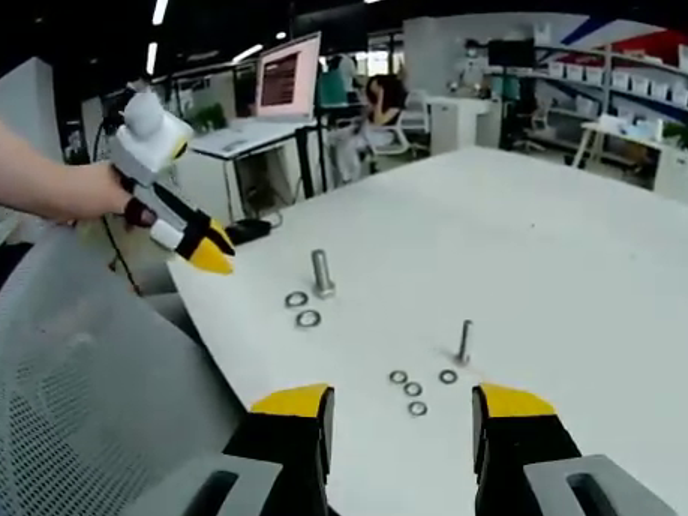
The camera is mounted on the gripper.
Would you say the spot at column 580, row 329 lies more than 44 cm from where the camera is?

no

Depth reading at the spot at column 519, row 420?

8 cm

The spot at column 405, row 15 is how far from the camera?

480 cm

Distance from camera to the spot at column 489, row 447: does it exceed 13 cm?

no

How far is the spot at column 393, row 290 from where the picture was taken?

43 cm

Please report the distance between the lens and the spot at column 447, row 305.

39 cm

